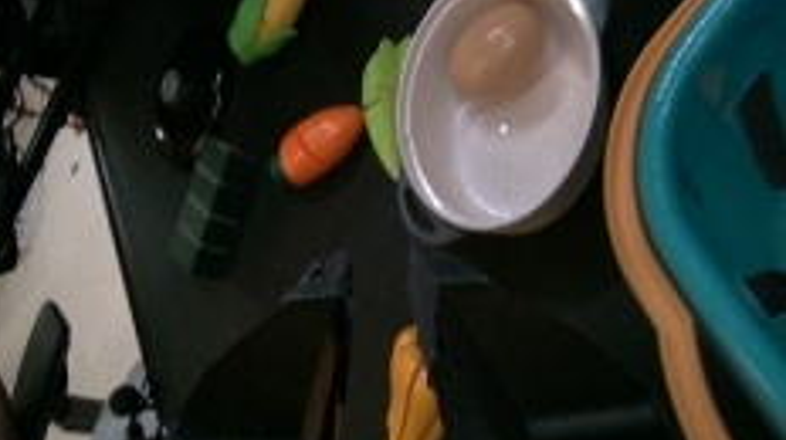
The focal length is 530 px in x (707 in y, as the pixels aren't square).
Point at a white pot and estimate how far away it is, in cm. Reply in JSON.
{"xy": [431, 143], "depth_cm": 34.2}
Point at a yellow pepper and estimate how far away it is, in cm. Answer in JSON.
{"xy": [418, 401], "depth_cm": 32.7}
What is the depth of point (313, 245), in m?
0.425
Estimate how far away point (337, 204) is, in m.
0.416
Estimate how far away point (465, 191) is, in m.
0.340
